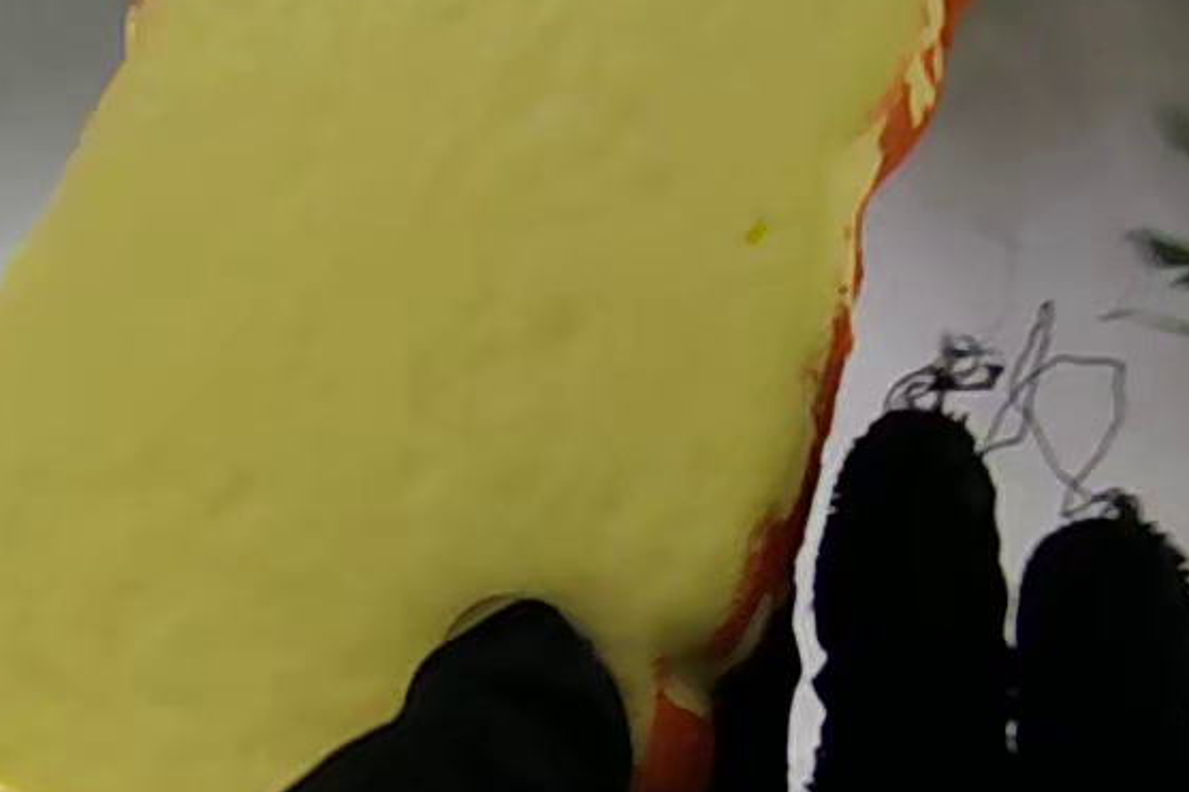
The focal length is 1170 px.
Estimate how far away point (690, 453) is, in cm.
11.3
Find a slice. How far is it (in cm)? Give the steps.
Location: (400, 368)
Opposite edges: (45, 217), (819, 448)
Size in the image = sqrt((819 - 45)^2 + (448 - 217)^2) = 808 px
Actual size: about 8.6 cm
Depth = focal length * actual size / size in the image = 1170 * 8.6 / 808 = 12.5 cm
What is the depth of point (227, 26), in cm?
12.4
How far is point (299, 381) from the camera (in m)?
0.119
